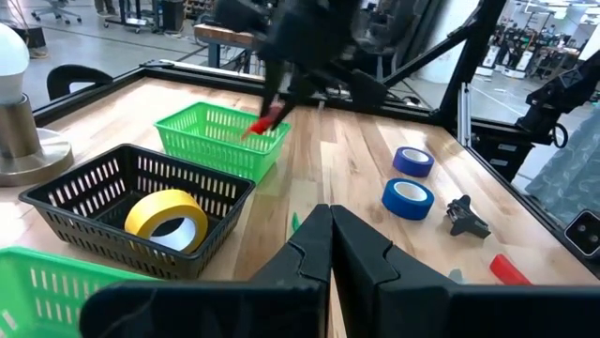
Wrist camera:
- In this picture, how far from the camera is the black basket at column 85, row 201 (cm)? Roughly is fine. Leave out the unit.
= 29
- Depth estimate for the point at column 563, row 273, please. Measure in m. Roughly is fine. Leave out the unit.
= 0.34
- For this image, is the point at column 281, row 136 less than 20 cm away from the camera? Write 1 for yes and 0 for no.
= 0
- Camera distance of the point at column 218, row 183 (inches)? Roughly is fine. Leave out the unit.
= 13
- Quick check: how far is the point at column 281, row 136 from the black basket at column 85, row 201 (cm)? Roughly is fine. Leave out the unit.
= 24
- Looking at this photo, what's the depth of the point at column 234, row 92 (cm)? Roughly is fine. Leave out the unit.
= 75
